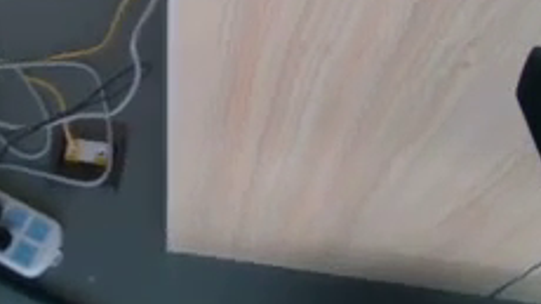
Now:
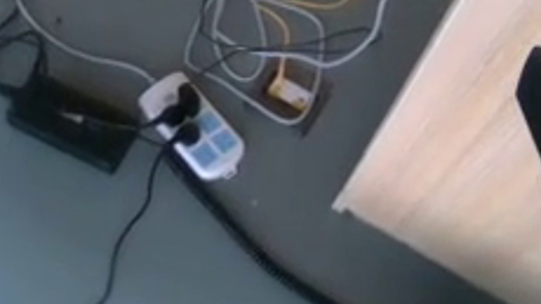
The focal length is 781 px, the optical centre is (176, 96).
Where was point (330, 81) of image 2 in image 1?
[122, 123]
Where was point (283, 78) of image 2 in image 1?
[75, 140]
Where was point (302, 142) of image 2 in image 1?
[116, 197]
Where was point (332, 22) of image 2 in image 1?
[104, 66]
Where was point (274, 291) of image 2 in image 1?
out of view
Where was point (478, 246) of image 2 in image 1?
[308, 245]
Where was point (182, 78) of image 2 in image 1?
out of view
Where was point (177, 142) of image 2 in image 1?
out of view
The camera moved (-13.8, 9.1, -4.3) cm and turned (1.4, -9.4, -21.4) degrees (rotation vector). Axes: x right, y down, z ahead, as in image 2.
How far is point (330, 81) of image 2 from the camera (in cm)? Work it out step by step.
In image 1: (122, 123)
Lens distortion: small
With the camera's turn undone = (122, 123) rotated by (-1.4, 9.4, 21.4) degrees = (238, 144)
Parallax in x = 238 − 330 = -92 px
Pixels from centre = 238 − 176 = 62 px
Depth = (focal length × move right − pixels from centre × move ahead) / parallax = (781 × (-13.8) − 62 × (-4.3)) / (-92) = (-10777.8 − (-266.6)) / (-92) = -10511.2 / (-92) = 114.3 cm
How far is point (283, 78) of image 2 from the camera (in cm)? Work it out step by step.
In image 1: (75, 140)
Lens distortion: small
With the camera's turn undone = (75, 140) rotated by (-1.4, 9.4, 21.4) degrees = (188, 142)
Parallax in x = 188 − 283 = -95 px
Pixels from centre = 188 − 176 = 12 px
Depth = (focal length × move right − pixels from centre × move ahead) / parallax = (781 × (-13.8) − 12 × (-4.3)) / (-95) = (-10777.8 − (-51.6)) / (-95) = -10726.2 / (-95) = 112.9 cm
